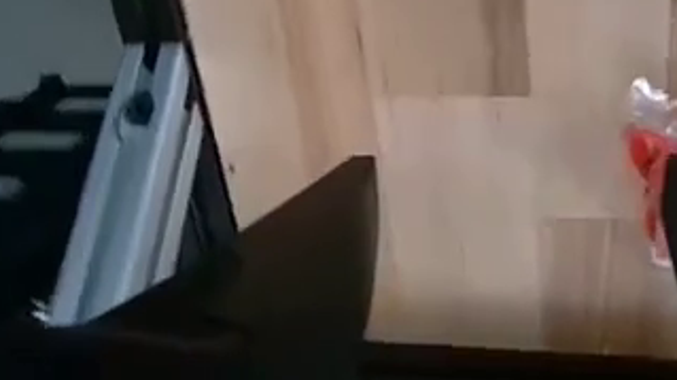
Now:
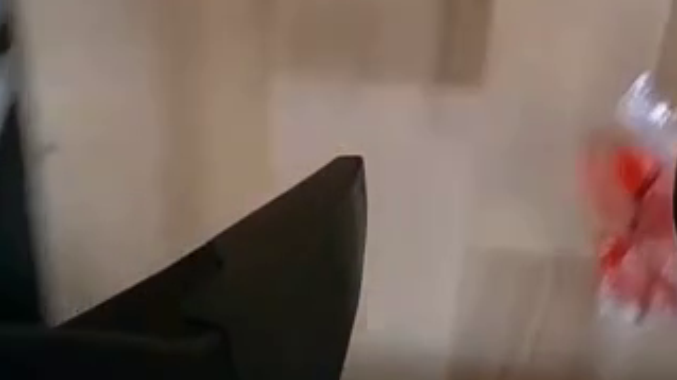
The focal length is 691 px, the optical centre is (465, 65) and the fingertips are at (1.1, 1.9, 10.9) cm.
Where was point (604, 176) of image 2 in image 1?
[635, 155]
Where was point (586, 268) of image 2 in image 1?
[637, 229]
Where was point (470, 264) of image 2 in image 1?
[542, 231]
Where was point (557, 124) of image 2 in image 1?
[593, 116]
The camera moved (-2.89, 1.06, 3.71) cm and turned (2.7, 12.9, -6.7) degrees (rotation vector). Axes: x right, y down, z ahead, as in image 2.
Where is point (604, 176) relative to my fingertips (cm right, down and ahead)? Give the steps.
Match in image 1: (635, 155)
Lens distortion: small
Corrected for the turn = (635, 155) rotated by (-2.7, -12.9, 6.7) degrees = (464, 195)
Disparity in x = 464 − 604 = -140 px
Pixels from centre = 464 − 465 = -1 px
Depth = (focal length × move right − pixels from centre × move ahead) / disparity = (691 × (-2.89) − (-1) × 3.71) / (-140) = (-1996.99 − (-3.71)) / (-140) = -1993.28 / (-140) = 14.2 cm
Right of the camera = (x − centre x) × depth / focal length = (604 − 465) × 14.2 / 691 = 2.9 cm
Down from the camera = (y − centre y) × depth / focal length = (176 − 65) × 14.2 / 691 = 2.3 cm
Offset = (right, down, depth) − fingertips = (2.9, 2.3, 14.2) − (1.1, 1.9, 10.9) = (1.8, 0.4, 3.3) cm
Would closing now pinch that exact spot? no
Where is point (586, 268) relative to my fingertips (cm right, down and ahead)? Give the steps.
Match in image 1: (637, 229)
Lens distortion: small
Corrected for the turn = (637, 229) rotated by (-2.7, -12.9, 6.7) degrees = (458, 269)
Disparity in x = 458 − 586 = -128 px
Pixels from centre = 458 − 465 = -7 px
Depth = (focal length × move right − pixels from centre × move ahead) / disparity = (691 × (-2.89) − (-7) × 3.71) / (-128) = (-1996.99 − (-25.97)) / (-128) = -1971.02 / (-128) = 15.4 cm
Right of the camera = (x − centre x) × depth / focal length = (586 − 465) × 15.4 / 691 = 2.7 cm
Down from the camera = (y − centre y) × depth / focal length = (268 − 65) × 15.4 / 691 = 4.5 cm
Offset = (right, down, depth) − fingertips = (2.7, 4.5, 15.4) − (1.1, 1.9, 10.9) = (1.6, 2.6, 4.5) cm
Would closing now pinch that exact spot? no
